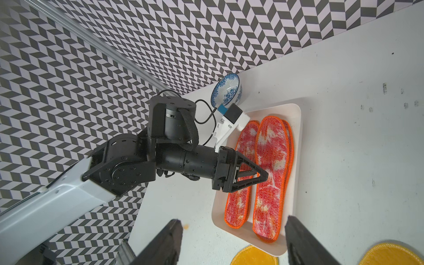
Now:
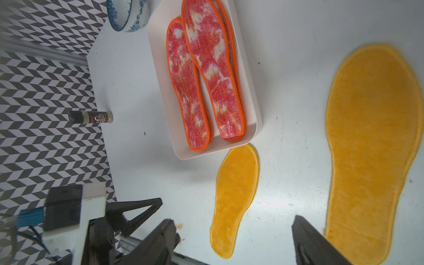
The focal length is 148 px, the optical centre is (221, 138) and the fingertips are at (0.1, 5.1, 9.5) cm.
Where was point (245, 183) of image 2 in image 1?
out of view
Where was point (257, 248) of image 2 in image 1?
out of view
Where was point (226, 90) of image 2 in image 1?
[273, 197]
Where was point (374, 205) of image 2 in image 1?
out of view
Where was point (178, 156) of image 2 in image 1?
[211, 217]
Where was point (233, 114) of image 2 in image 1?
[272, 219]
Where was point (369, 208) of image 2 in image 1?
out of view
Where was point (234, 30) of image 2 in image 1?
[295, 159]
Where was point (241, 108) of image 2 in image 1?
[280, 218]
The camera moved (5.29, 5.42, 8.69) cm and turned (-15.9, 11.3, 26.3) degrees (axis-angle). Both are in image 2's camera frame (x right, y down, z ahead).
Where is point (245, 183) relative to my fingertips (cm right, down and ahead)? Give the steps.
Match in image 1: out of view, so can't triangulate
Depth ~ 25.7 cm
Right of the camera ~ 4.0 cm
Down from the camera ~ 7.3 cm
From the fingertips = (right, down, depth) - fingertips = (4.0, 7.3, 25.7) - (0.1, 5.1, 9.5) = (3.9, 2.2, 16.2) cm
Is that point where the fingertips would close? no
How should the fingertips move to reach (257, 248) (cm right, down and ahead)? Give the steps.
Match in image 1: out of view, so can't triangulate
Depth ~ 25.8 cm
Right of the camera ~ 6.0 cm
Down from the camera ~ 17.9 cm
From the fingertips = (right, down, depth) - fingertips = (6.0, 17.9, 25.8) - (0.1, 5.1, 9.5) = (5.9, 12.8, 16.3) cm
Is that point where the fingertips would close? no
